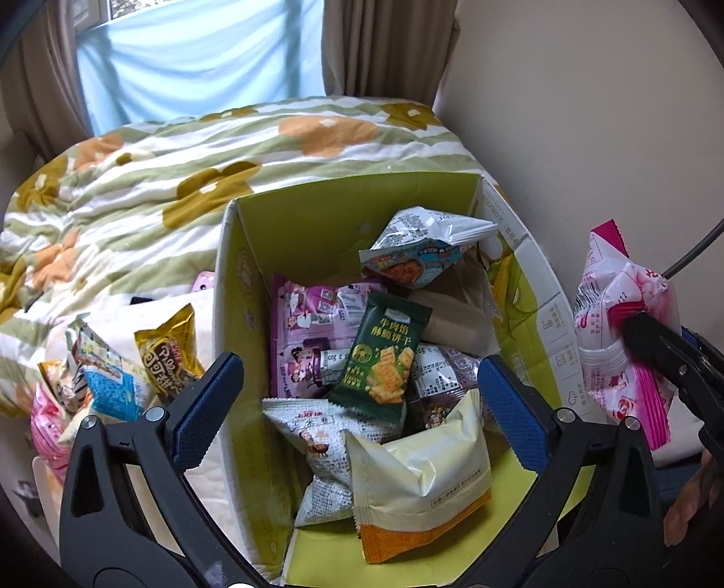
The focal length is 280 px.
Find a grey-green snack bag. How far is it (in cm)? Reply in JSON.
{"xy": [373, 382], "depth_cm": 19.2}
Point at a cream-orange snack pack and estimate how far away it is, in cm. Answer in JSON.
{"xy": [418, 485], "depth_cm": 11.2}
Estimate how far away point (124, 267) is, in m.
0.488
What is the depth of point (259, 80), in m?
1.008
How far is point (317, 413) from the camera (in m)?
0.186
